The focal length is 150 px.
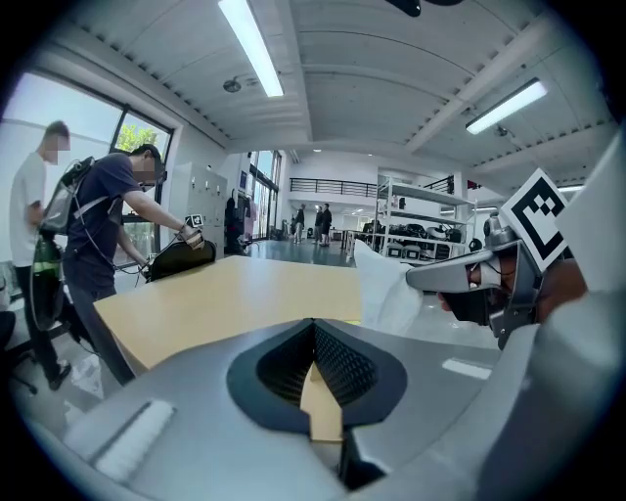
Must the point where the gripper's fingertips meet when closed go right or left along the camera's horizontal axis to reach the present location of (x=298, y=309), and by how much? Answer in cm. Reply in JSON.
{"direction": "left", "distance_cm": 5.4}

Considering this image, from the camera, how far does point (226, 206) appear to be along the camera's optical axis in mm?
2830

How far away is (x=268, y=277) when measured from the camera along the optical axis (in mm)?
716

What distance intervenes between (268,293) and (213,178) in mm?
2320

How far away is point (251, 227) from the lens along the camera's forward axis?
3661 millimetres

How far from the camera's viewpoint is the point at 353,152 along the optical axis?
96.32 inches

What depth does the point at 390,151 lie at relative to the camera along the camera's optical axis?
2242 millimetres

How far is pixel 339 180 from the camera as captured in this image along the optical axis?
174.62 inches

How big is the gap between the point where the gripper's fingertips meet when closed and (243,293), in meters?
0.500

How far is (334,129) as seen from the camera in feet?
6.943

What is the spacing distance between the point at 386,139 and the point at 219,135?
3.094m

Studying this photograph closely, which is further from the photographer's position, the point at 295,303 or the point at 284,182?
the point at 284,182

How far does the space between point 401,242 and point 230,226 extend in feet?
11.065

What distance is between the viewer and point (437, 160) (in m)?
2.173

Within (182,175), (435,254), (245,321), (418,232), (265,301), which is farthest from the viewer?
(435,254)

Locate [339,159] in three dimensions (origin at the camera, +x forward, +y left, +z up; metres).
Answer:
(4.306, -0.861, 2.914)

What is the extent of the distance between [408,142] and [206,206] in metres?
3.590

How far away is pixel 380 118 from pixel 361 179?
8.904 ft

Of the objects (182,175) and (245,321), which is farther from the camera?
(182,175)

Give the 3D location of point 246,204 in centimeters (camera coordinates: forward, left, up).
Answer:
(319.6, 154.2, 105.0)

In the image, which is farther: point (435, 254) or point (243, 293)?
point (435, 254)

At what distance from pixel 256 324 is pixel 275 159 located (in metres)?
5.334

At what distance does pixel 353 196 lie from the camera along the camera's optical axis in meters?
4.465

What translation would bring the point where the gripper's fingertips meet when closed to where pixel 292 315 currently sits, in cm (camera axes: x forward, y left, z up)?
(30.1, 6.8, -14.3)

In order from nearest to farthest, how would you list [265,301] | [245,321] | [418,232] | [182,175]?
[245,321], [265,301], [182,175], [418,232]

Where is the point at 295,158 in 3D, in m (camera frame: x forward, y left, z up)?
(4.414, 0.572, 3.011)

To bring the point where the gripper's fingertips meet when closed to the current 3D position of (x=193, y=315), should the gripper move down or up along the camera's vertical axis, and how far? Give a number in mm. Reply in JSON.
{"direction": "down", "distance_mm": 132}
